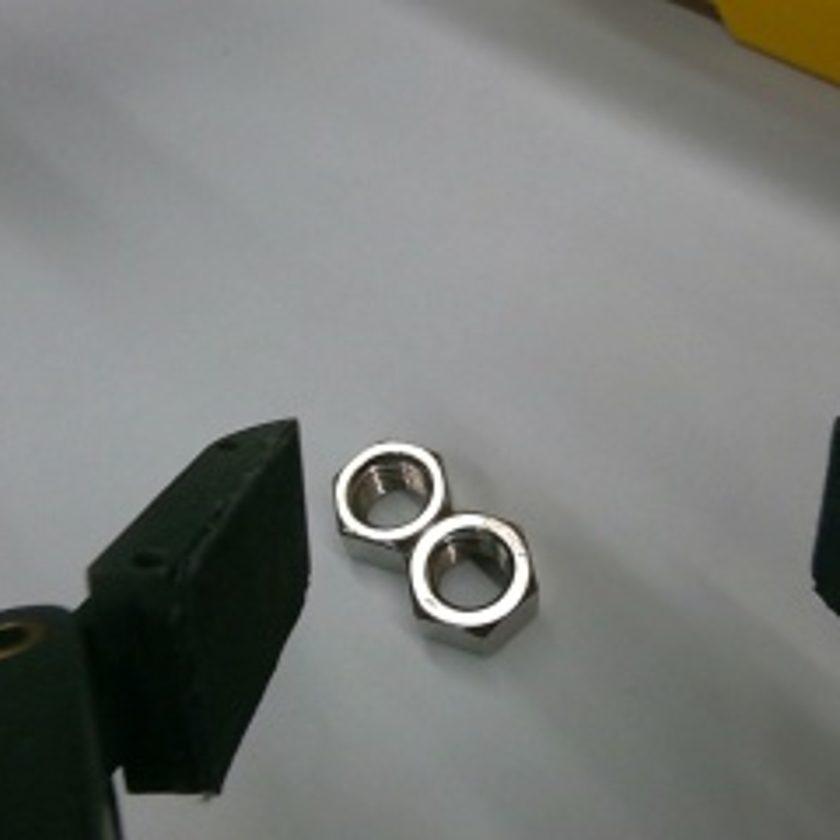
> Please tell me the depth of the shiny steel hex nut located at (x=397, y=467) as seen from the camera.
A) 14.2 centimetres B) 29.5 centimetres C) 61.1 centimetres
A
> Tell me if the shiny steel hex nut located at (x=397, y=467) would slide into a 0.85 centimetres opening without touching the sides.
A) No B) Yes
A
